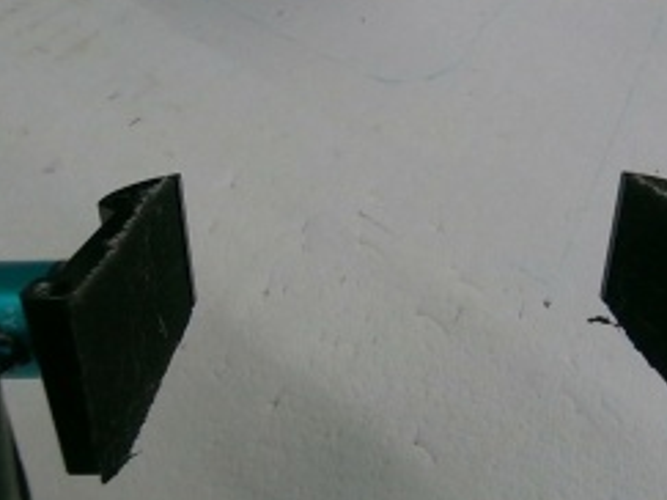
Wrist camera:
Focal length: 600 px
1. distance camera the spot at (209,311)
(Unit: centimeters) Format: JSON
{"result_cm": 16.7}
2. is the spot at (577,4) more distant from the lens than the spot at (113,413)
Format: JSON
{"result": true}
3. More than 50 centimetres between the camera and the spot at (146,125)? Format: JSON
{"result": false}
4. How far is the spot at (146,125) away from the spot at (209,311)? (Unit: centimeters) Format: JSON
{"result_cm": 7.6}
5. Which sits further from the lens, the spot at (443,410) or the spot at (149,146)? Format: JSON
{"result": "spot at (149,146)"}
6. How far from the camera would you say the spot at (407,311) is? (Unit: centimeters) Format: JSON
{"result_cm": 17.6}
7. Estimate, in the real 3D scene, the distance from the spot at (149,146) to the spot at (443,410). (Unit: centimeters) Format: JSON
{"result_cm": 12.5}
